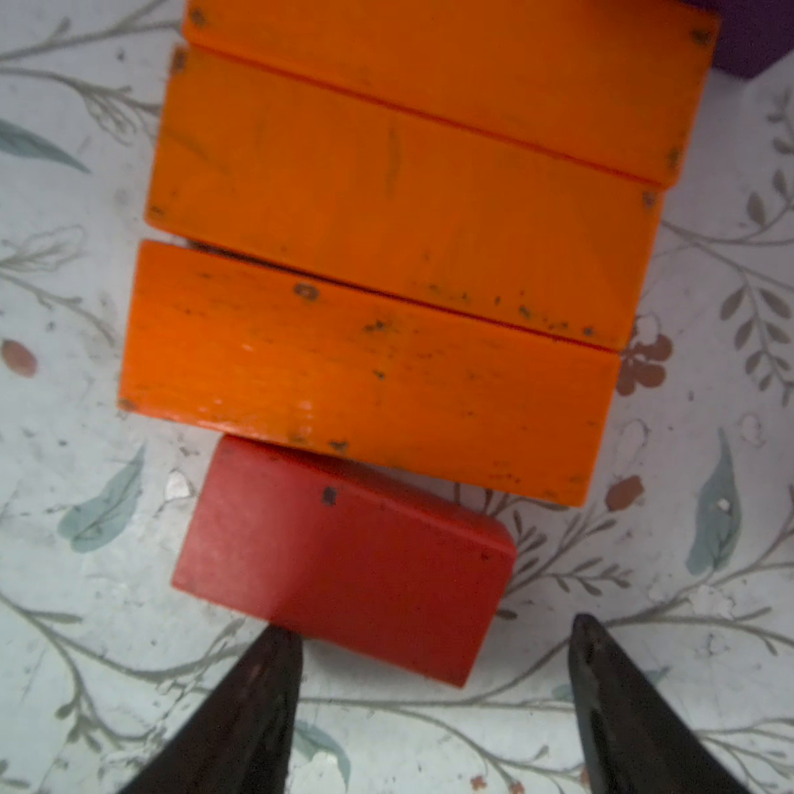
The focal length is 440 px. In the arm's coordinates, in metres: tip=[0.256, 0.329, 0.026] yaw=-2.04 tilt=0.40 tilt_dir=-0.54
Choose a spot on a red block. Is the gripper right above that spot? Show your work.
Red block: pixel (345, 557)
Going straight down, the gripper lands at: (438, 642)
Offset right in the image ≈ -0.018 m
Offset up in the image ≈ 0.021 m
Image right, in the arm's axes = (cos(yaw), sin(yaw)) = (cos(-2.04), sin(-2.04)) = (-0.452, -0.892)
Image up, in the arm's axes = (-sin(yaw), cos(yaw)) = (0.892, -0.452)
Move = offset right × image right + offset up × image up = -0.018 × (-0.452, -0.892) + 0.021 × (0.892, -0.452) = (0.027, 0.007) m
New position = tip + move = (0.256, 0.329) + (0.027, 0.007) = (0.283, 0.336) m
Distance to move = √(0.027² + 0.007²) = 0.028 m
Lined up (within 0.02 m)? 0.028 ≥ 0.02, so no
